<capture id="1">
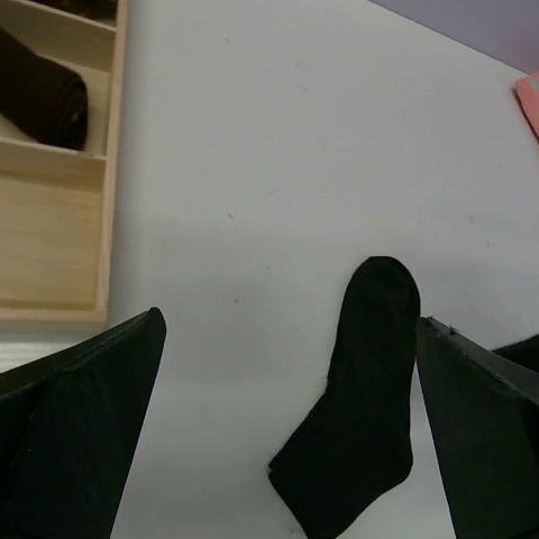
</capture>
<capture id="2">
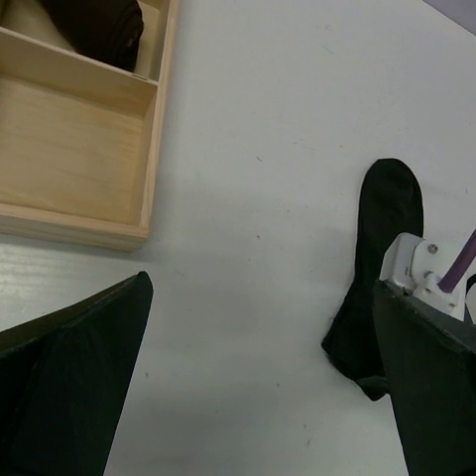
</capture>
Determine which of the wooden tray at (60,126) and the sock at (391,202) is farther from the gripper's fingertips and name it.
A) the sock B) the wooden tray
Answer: A) the sock
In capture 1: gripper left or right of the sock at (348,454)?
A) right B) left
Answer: B) left
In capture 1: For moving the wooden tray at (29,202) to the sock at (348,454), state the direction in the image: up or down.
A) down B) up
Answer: A) down
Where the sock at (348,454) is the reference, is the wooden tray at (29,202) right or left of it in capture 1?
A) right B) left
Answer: B) left
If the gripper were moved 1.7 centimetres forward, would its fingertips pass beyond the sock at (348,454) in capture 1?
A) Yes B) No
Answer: B) No
